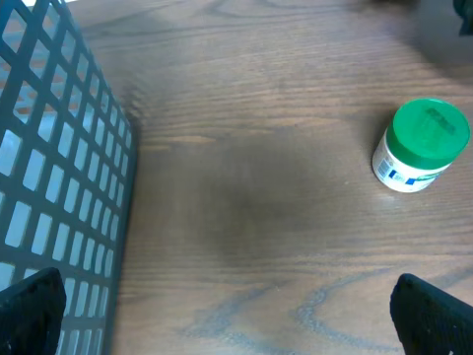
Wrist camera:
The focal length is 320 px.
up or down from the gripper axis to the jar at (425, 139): down
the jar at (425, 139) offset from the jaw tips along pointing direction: 20.4 centimeters
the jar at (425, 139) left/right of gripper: right
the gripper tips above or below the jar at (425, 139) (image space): below
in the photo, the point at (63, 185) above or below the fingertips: above
